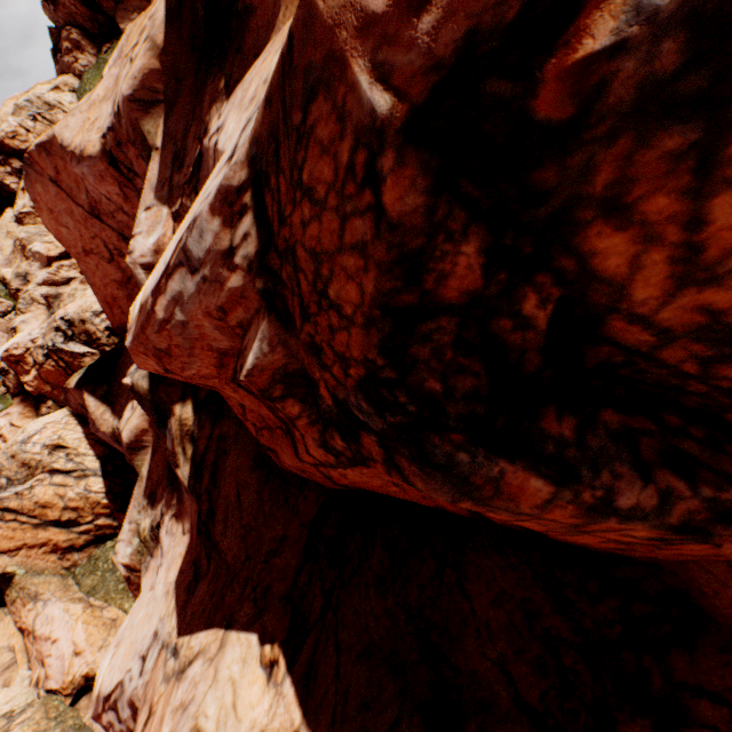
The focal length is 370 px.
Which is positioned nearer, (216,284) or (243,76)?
(216,284)

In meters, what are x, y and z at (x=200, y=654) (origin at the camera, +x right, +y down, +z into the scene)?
(-4.30, 7.51, 9.52)

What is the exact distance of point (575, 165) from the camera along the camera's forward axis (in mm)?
2557

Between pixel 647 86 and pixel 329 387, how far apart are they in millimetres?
4334

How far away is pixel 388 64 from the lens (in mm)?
2844

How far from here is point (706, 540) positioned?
14.0 ft

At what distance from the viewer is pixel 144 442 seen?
64.0ft

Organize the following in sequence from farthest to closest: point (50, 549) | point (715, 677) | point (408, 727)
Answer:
point (50, 549), point (408, 727), point (715, 677)

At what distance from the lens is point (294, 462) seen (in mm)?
9219

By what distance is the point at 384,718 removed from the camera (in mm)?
6461

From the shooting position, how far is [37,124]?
43625 millimetres

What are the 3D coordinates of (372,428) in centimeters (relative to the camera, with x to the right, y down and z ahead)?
(8, 83, 487)

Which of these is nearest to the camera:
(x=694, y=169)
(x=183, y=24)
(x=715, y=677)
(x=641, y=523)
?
(x=694, y=169)

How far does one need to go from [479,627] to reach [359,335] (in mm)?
6302

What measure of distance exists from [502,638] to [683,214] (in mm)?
7336

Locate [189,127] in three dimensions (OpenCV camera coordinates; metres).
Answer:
(-5.90, -7.96, 12.22)

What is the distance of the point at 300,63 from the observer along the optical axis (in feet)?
11.7

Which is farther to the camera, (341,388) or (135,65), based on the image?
(135,65)

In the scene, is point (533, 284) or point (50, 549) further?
point (50, 549)

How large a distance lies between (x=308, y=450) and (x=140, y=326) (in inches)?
169

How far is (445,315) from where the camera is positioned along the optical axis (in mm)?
3754

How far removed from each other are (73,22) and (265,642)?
7687 cm

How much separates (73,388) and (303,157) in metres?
31.3
